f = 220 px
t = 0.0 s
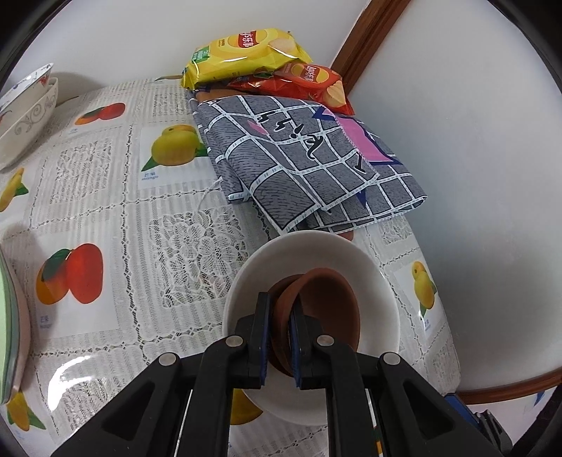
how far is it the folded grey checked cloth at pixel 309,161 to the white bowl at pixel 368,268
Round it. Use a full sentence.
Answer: A string stretched from the folded grey checked cloth at pixel 309,161 to the white bowl at pixel 368,268 would measure 13 cm.
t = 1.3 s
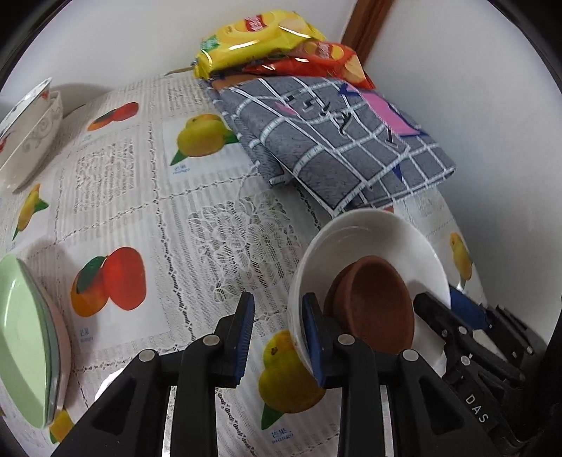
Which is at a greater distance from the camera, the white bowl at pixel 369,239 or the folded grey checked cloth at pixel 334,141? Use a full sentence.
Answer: Of the white bowl at pixel 369,239 and the folded grey checked cloth at pixel 334,141, the more remote from the camera is the folded grey checked cloth.
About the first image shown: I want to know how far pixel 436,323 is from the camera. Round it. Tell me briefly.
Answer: The camera sees pixel 436,323 at a depth of 21 cm.
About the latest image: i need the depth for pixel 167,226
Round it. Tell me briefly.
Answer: The camera sees pixel 167,226 at a depth of 16 cm.
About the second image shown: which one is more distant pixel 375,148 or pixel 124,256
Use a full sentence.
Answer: Of the pair pixel 375,148 and pixel 124,256, the one farther out is pixel 375,148.
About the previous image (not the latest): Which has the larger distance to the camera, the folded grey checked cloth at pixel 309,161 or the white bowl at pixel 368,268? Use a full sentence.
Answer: Between the folded grey checked cloth at pixel 309,161 and the white bowl at pixel 368,268, the greater distance from the camera belongs to the folded grey checked cloth.
